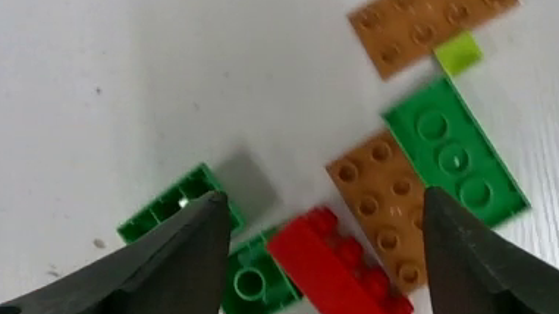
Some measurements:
Operator: Is the green lego brick at (433, 125) closer to the left or right edge of the photo?
Robot: right
Operator: If the green lego brick at (433, 125) were knocked straight sideways toward the farther of the photo's left and right edges, which edge would it head for, left or right?
Robot: left
